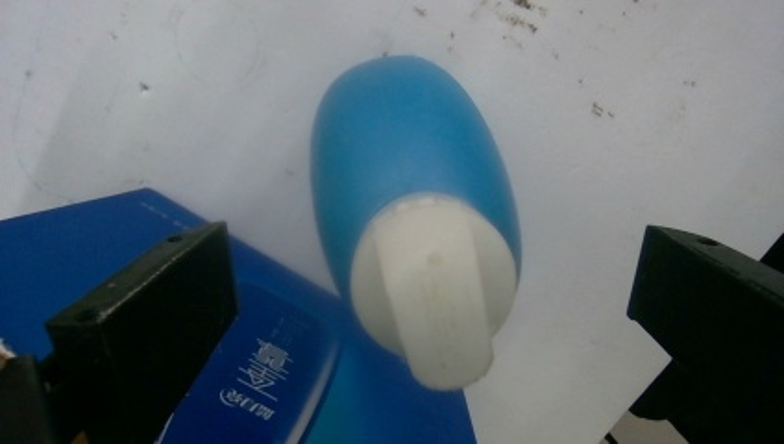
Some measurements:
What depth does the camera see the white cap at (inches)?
I'd estimate 2.8 inches.
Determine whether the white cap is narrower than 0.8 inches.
Nope
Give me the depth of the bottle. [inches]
The depth is 3.2 inches.
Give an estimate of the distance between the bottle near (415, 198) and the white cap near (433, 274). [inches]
I get 0.7 inches.
